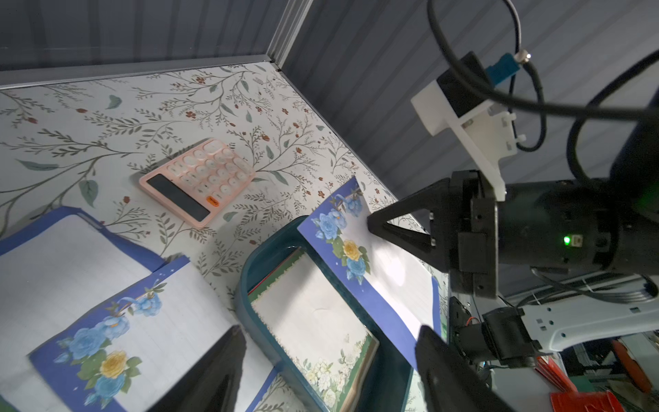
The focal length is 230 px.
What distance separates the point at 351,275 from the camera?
188mm

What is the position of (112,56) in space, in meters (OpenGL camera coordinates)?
(-0.329, 0.212, -0.350)

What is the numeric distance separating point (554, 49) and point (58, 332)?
80.0 centimetres

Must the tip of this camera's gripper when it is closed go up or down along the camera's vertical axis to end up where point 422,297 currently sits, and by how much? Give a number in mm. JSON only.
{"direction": "down", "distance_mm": 38}

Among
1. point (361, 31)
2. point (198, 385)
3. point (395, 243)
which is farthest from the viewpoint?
point (361, 31)

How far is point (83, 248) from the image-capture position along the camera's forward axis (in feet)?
0.724

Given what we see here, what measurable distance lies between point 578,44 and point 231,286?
2.333ft

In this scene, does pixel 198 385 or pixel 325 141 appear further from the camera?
pixel 325 141

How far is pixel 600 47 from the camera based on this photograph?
1.389 ft

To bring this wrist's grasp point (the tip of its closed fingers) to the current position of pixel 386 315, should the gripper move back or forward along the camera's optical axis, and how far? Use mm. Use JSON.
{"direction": "forward", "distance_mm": 99}

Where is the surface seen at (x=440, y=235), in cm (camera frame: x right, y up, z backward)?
(8.8, -2.2, -18.3)

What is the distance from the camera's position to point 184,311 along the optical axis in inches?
9.42

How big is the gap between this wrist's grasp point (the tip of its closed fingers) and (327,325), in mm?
259

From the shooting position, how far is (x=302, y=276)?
34.4cm

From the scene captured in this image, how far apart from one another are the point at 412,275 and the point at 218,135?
355mm

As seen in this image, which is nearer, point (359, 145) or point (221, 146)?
point (221, 146)

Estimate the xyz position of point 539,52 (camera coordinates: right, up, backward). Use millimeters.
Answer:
(414, 284, -455)

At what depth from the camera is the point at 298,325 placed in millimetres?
301

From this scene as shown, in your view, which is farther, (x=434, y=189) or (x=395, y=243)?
(x=395, y=243)

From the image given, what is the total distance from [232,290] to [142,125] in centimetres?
24.4

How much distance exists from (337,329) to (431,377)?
27.8 cm

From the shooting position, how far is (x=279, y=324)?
0.286m

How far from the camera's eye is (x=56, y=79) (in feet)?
0.930

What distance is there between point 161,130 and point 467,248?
0.396 metres

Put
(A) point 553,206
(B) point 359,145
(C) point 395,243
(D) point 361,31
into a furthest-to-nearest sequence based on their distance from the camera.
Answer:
(B) point 359,145 > (D) point 361,31 > (C) point 395,243 > (A) point 553,206

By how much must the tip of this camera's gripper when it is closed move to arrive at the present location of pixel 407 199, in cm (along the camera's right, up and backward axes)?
(6.7, 5.5, -10.4)

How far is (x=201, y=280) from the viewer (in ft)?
0.873
